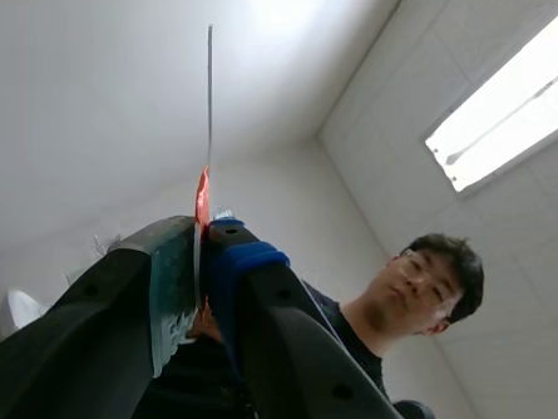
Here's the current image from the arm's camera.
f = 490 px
Between the spot at pixel (556,42) and the person located at (409,301), the one that lies farther from the camera is the spot at pixel (556,42).
From the look of it, the spot at pixel (118,211) is 8 feet from the camera.
The spot at pixel (300,240) and the spot at pixel (102,127) differ in depth, and the closer of them is the spot at pixel (102,127).
Of the spot at pixel (260,63) and the spot at pixel (263,126), the one in front from the camera's view is the spot at pixel (260,63).
The spot at pixel (123,215) is at a depth of 8 feet.
Between the spot at pixel (118,211) and the person located at (409,301), the distance is 6 feet.
